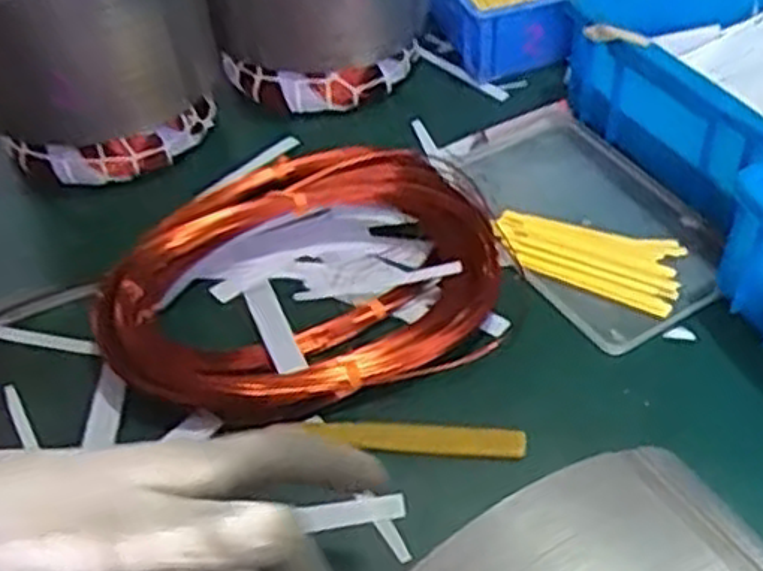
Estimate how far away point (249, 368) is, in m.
0.530
